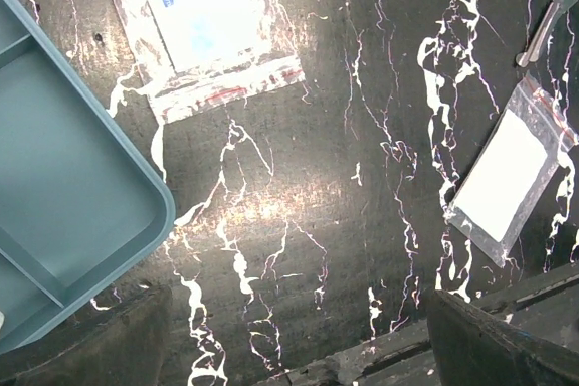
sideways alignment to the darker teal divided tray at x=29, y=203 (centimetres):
13.9 left
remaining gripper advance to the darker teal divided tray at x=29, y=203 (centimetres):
7.6
